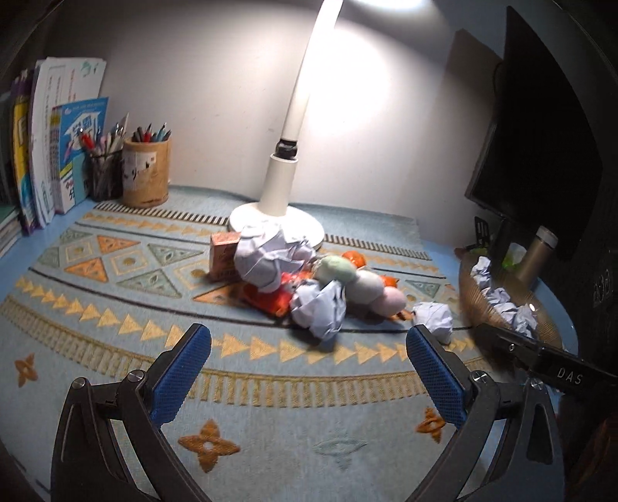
[request] Could you tell me how far apart pixel column 281, row 437 and pixel column 255, row 120 really are, in inches? Digits only.
[reply] 18.2
[request] Could you tell me how far apart pixel column 408, row 250 and pixel column 359, row 95 really are, in inches? Digits only.
[reply] 13.2
[request] Could you tell me how far apart pixel column 342, row 198 and pixel column 266, row 79 really are, in inches? Digits only.
[reply] 11.3
[request] Check which of pixel column 408, row 250 and pixel column 255, row 120 is farther from the camera.
[reply] pixel column 408, row 250
[request] If I'm looking through this camera, how far away is pixel column 342, row 198, in inches? Digits only.
[reply] 19.1
[request] Camera-to-pixel column 266, row 79 range, in inches? Digits only.
[reply] 13.2
[request] What's the depth to pixel column 359, row 95, in inches? Digits only.
[reply] 14.4
